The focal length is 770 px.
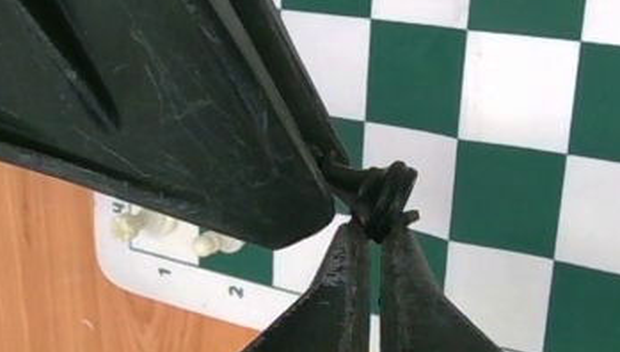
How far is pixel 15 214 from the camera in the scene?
1.270ft

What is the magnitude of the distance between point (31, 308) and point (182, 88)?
0.314m

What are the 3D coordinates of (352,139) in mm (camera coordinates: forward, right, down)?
(284, 16, -14)

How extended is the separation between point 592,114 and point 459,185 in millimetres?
53

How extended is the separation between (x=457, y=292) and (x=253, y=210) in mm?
171

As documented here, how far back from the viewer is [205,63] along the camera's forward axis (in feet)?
0.379

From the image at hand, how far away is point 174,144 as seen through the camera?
0.120m

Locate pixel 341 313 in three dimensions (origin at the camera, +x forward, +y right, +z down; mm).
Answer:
(97, 4, 17)

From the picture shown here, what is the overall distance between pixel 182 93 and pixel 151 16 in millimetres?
12

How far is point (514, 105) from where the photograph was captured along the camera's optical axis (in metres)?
0.250

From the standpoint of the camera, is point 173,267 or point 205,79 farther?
point 173,267

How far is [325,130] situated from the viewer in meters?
0.147

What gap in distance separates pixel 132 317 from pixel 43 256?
0.186 ft

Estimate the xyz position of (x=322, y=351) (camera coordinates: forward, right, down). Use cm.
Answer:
(8.7, 0.2, 1.9)

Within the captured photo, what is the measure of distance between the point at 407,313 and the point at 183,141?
4.5 cm

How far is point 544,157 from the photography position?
249mm

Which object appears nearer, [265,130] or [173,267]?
[265,130]

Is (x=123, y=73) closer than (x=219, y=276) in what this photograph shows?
Yes

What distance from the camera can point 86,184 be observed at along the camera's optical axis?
12.2 centimetres

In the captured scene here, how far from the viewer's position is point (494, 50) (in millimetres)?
250

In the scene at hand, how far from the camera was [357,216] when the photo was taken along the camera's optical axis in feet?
0.458
